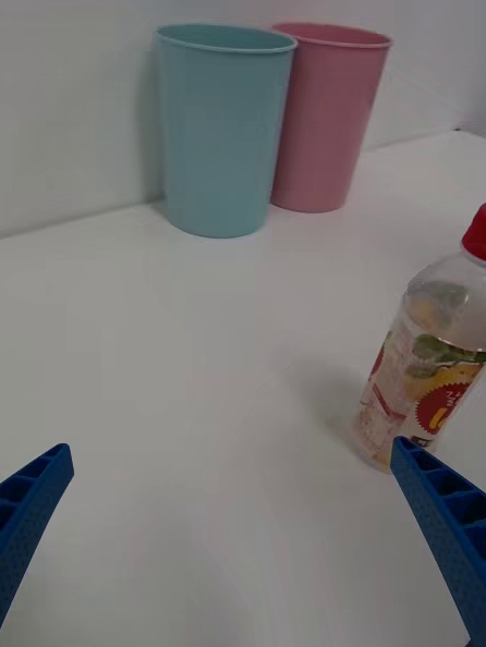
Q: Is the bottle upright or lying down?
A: Standing upright
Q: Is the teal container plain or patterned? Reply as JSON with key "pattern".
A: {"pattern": "plain"}
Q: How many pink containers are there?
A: There is one pink container.
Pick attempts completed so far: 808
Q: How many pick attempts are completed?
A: 808 pick attempts
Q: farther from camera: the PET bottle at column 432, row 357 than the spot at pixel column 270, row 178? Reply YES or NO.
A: NO.
